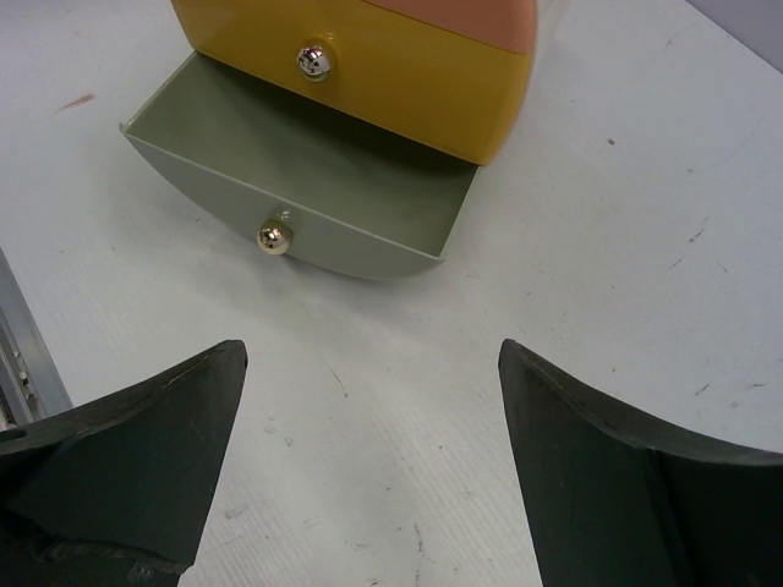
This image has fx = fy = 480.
the round metal knob at (275, 237) to the yellow drawer at (447, 91) dist = 135 millimetres
the round metal knob at (275, 237) - width = 21 millimetres
closer to viewer the yellow drawer vs the round metal knob at (275, 237) = the yellow drawer
